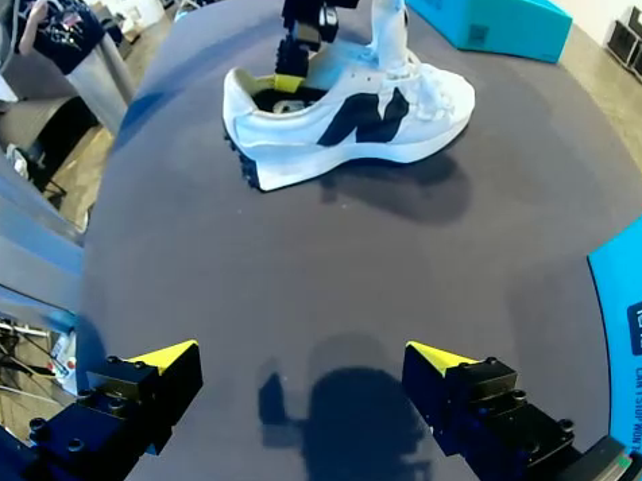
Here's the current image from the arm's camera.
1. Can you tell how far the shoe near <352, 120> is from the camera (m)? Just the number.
0.242
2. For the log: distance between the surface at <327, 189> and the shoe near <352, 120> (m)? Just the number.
0.079
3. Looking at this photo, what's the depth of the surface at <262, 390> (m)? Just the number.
0.219
